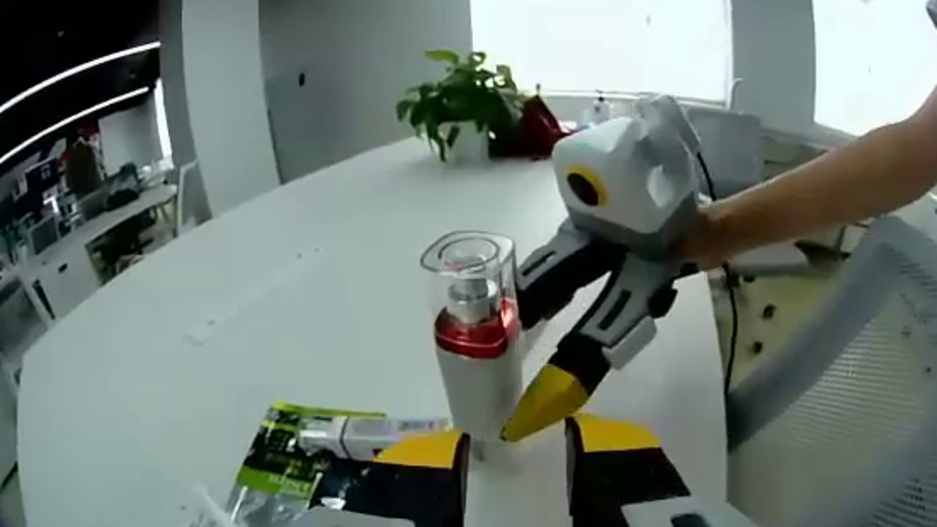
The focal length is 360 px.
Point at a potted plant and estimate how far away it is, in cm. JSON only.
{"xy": [456, 111], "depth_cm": 93.5}
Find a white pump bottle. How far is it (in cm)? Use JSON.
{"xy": [477, 357], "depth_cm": 16.6}
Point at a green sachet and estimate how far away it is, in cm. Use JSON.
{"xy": [306, 456], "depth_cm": 21.8}
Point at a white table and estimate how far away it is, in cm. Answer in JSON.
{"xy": [201, 340], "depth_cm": 34.4}
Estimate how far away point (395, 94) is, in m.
2.590
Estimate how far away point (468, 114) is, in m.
0.943
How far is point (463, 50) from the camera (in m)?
2.301
